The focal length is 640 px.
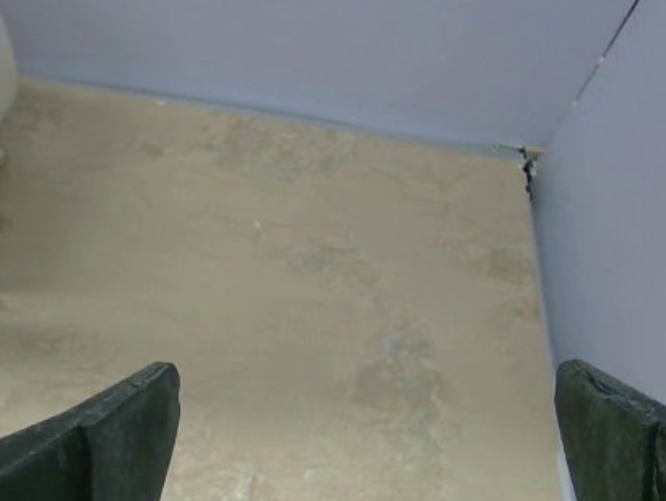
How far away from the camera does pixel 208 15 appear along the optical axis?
0.65 meters

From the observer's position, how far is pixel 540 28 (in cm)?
64.6

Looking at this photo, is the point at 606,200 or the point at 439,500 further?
the point at 606,200

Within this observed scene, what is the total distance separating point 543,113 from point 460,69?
0.387 ft

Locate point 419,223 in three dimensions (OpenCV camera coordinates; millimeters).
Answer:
(91, -27, 664)

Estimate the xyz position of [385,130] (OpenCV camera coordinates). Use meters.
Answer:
(0.062, -0.137, 0.751)

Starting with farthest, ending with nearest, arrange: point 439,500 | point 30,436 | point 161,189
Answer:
1. point 161,189
2. point 439,500
3. point 30,436

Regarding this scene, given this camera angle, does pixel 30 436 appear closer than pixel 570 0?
Yes

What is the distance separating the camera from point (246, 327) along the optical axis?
565 millimetres

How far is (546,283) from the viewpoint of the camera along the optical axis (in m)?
0.67

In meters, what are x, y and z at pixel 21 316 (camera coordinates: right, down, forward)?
(-0.259, 0.055, 0.539)

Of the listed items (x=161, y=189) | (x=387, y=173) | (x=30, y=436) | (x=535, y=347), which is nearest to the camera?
(x=30, y=436)

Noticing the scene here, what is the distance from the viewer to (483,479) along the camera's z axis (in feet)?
1.70

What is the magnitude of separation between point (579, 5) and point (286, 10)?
28.4cm

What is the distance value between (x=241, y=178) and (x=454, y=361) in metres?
0.28

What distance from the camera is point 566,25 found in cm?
64.1

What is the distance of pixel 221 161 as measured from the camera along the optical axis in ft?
2.20

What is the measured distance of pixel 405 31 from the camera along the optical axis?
657 mm

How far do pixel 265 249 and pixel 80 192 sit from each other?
0.18m

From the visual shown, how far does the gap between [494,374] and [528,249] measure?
0.16 metres

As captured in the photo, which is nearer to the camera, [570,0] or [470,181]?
[570,0]

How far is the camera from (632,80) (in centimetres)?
59.9

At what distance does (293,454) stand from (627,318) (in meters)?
0.31
